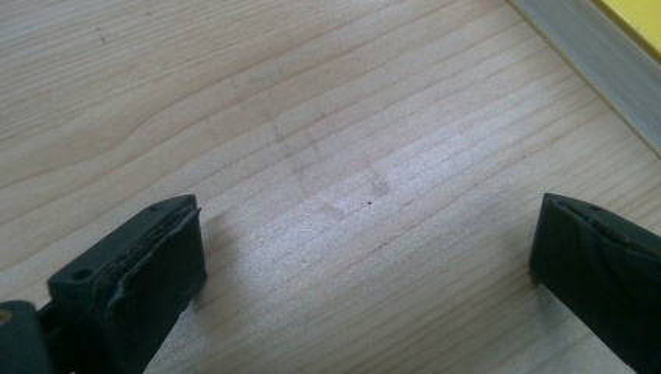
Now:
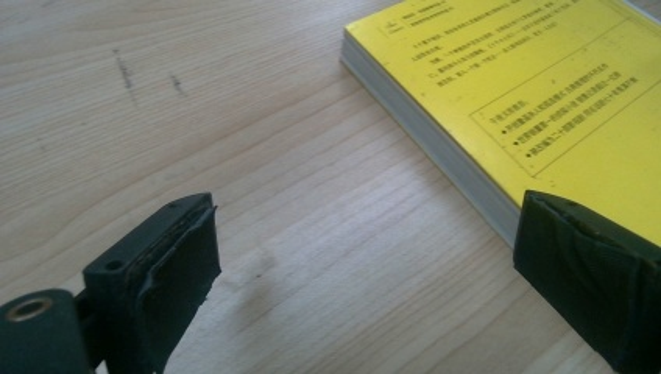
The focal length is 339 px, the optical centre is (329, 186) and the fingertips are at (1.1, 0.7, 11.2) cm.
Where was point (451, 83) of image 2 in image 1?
out of view
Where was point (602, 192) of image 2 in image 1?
out of view
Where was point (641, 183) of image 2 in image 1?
out of view
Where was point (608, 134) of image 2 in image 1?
out of view
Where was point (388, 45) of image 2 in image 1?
out of view
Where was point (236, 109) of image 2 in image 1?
[331, 4]
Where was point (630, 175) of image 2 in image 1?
out of view
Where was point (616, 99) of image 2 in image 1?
out of view
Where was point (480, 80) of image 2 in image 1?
out of view
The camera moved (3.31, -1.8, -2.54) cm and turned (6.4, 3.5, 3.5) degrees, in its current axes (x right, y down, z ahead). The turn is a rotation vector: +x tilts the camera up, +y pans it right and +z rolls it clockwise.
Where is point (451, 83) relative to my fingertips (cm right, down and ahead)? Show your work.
Same point in image 1: out of view, so can't triangulate
Depth by eye ≈ 14.4 cm
Right of the camera = (x - centre x) * depth / focal length = (451 - 329) * 14.4 / 339 = 5.2 cm
Down from the camera = (y - centre y) * depth / focal length = (83 - 186) * 14.4 / 339 = -4.4 cm
Offset = (right, down, depth) - fingertips = (5.2, -4.4, 14.4) - (1.1, 0.7, 11.2) = (4.1, -5.1, 3.2) cm
If I closed now, would that point be between the fingertips? no
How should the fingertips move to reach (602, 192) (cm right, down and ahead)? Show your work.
Same point in image 1: out of view, so can't triangulate
Depth by eye ≈ 12.5 cm
Right of the camera = (x - centre x) * depth / focal length = (602 - 329) * 12.5 / 339 = 10.1 cm
Down from the camera = (y - centre y) * depth / focal length = (192 - 186) * 12.5 / 339 = 0.2 cm
Offset = (right, down, depth) - fingertips = (10.1, 0.2, 12.5) - (1.1, 0.7, 11.2) = (9.0, -0.5, 1.3) cm
If I closed now, would that point be between the fingertips? no
